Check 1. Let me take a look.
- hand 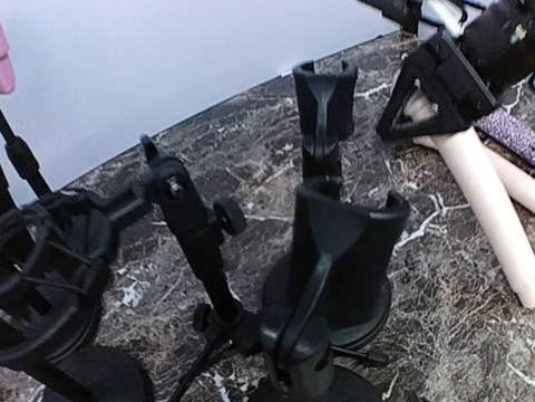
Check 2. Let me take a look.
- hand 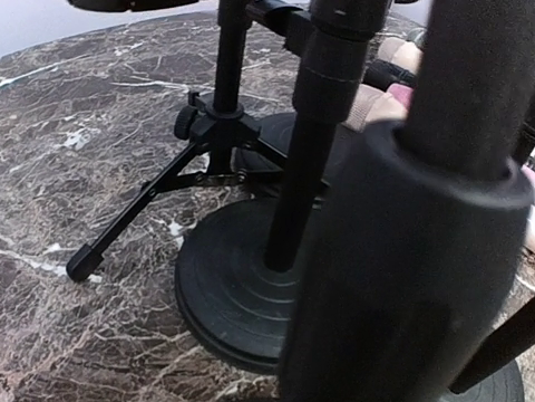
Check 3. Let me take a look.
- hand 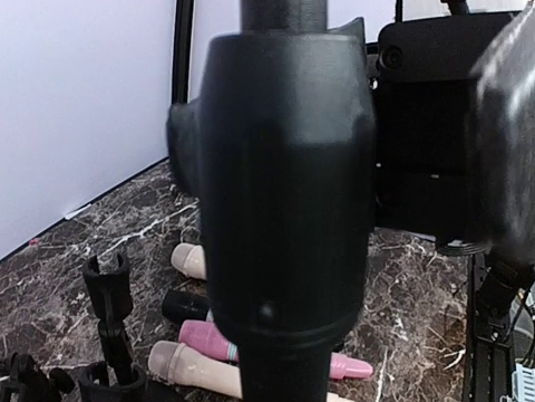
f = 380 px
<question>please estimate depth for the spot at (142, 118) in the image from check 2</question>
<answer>Roughly 315mm.</answer>
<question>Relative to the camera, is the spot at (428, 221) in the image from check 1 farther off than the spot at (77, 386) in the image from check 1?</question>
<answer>Yes</answer>
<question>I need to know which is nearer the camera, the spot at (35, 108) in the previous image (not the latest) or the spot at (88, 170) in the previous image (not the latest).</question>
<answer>I'd say the spot at (88, 170) in the previous image (not the latest).</answer>
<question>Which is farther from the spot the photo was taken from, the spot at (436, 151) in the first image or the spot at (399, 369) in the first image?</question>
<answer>The spot at (436, 151) in the first image is further.</answer>
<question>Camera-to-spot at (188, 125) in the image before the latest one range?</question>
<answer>225mm.</answer>
